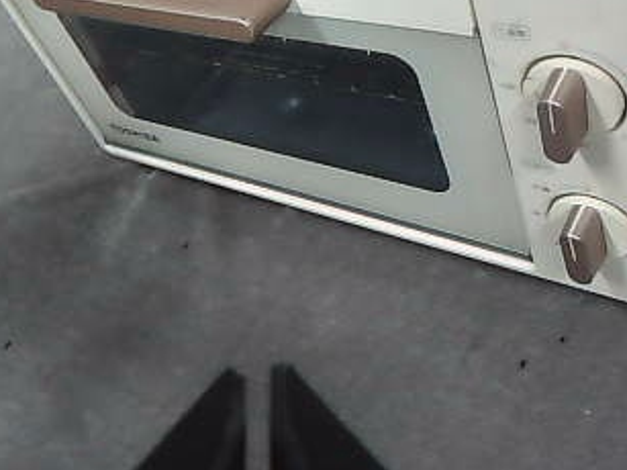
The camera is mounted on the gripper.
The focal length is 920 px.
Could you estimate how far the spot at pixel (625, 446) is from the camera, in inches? 16.0 inches.
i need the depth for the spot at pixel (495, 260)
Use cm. 45.1 centimeters.
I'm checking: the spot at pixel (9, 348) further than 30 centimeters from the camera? Yes.
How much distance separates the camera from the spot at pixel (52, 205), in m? 0.617 meters.
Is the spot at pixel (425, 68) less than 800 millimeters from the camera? Yes.
